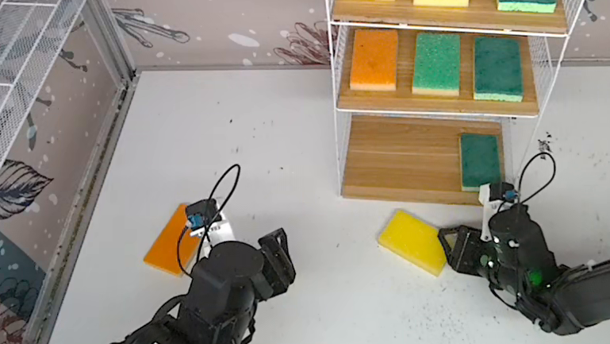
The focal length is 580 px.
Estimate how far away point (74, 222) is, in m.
1.059
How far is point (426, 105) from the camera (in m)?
0.847
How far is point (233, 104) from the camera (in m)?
1.179
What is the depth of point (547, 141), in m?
1.112
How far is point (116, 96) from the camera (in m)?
1.253
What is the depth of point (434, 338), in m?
0.870
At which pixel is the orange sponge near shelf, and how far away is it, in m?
(373, 63), 0.873 m
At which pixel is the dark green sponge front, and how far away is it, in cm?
(497, 61), 86.1 cm
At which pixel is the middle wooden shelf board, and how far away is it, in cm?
(403, 98), 85.8 cm
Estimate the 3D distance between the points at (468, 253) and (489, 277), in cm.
4.7
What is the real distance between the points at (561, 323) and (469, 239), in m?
0.182
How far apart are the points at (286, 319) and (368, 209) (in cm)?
22.8
